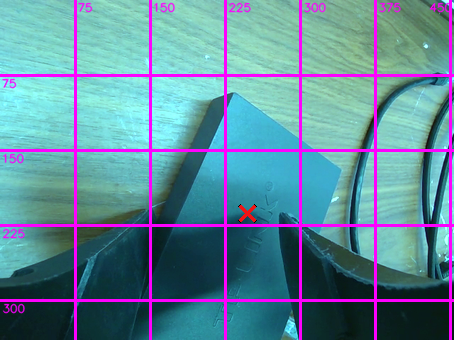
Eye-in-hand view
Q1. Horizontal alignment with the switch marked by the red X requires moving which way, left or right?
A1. I'd say right.

